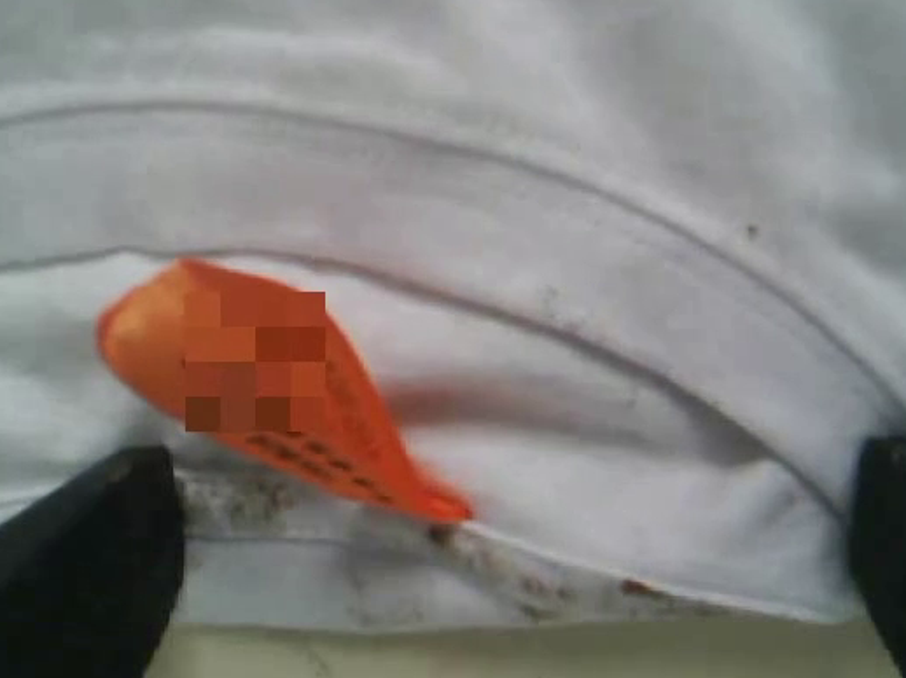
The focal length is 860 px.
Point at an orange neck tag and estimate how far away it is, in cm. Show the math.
Pixel: (266, 385)
Edge pixels: (266, 462), (329, 313)
Apparent size = sqrt((329 - 266)**2 + (462 - 313)**2) = 162 px
Actual size ~ 2.0 cm
Distance from the camera = focal length * actual size / apparent size = 860 * 2.0 / 162 = 10.6 cm
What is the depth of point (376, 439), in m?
0.11
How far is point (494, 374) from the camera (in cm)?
11.0
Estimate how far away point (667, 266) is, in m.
0.11
